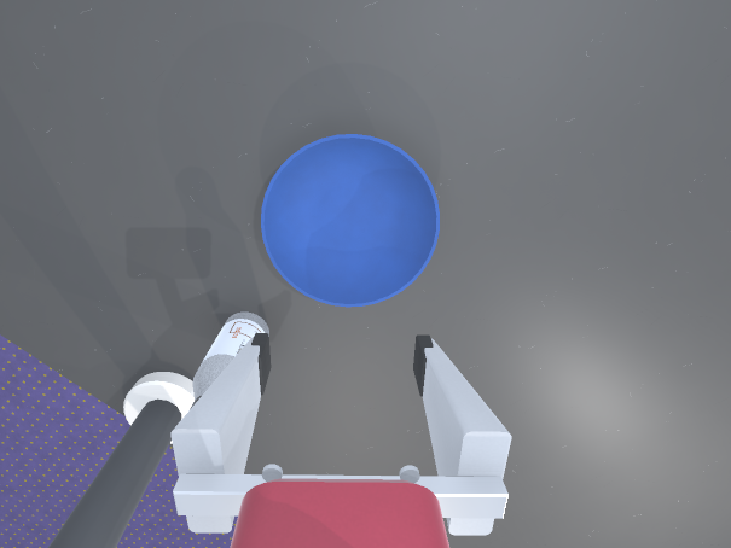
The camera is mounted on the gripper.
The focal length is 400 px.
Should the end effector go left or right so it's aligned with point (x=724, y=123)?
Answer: Right, as far as I can tell.
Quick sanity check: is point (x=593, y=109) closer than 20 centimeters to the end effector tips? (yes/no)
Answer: no
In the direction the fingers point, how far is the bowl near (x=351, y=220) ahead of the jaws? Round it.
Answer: 23 centimeters or so.
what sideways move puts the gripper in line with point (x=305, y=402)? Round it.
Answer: Maybe 5 centimeters left.
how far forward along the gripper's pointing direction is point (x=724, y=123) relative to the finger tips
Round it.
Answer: Roughly 23 centimeters ahead of the tips.
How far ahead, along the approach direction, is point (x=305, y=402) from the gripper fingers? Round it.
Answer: That'd be 23 centimeters.
